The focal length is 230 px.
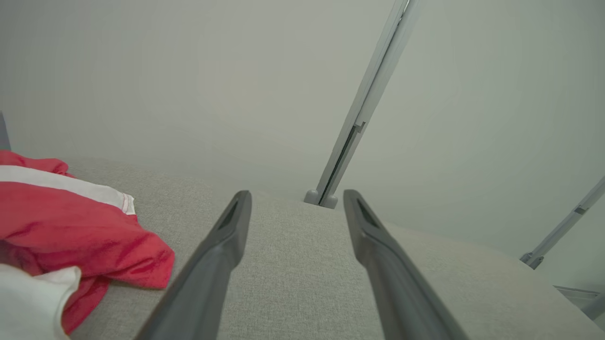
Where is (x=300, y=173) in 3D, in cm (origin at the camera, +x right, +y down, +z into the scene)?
(-0.6, -1.7, 75.3)

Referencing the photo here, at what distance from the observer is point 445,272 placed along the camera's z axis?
15.22 inches

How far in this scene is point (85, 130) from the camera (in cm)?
63.7

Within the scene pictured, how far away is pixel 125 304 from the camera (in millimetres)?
191

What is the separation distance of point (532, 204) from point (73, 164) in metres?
1.34

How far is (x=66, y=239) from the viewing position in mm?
157

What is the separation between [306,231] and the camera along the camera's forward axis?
1.190ft

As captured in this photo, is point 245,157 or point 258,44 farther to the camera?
point 245,157

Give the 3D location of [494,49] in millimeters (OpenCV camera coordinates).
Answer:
(526, -353, 611)

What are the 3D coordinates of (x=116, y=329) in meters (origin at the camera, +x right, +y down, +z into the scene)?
(-0.146, 0.119, 0.174)

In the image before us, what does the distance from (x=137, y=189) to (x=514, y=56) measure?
0.95 meters

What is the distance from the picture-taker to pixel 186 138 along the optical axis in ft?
2.21

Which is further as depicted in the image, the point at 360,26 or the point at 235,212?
the point at 360,26

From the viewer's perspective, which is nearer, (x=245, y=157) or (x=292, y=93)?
(x=292, y=93)

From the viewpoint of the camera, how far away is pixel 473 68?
63.1cm

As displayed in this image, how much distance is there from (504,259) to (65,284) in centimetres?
76.1

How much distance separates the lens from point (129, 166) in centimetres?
38.6

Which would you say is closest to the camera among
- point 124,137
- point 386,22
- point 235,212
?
point 235,212

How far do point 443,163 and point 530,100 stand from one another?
1.008 ft

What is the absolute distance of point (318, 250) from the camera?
0.33m

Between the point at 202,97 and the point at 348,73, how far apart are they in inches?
15.73

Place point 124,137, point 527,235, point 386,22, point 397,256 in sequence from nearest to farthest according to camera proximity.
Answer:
point 397,256 < point 386,22 < point 124,137 < point 527,235

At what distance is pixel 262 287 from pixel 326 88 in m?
0.55
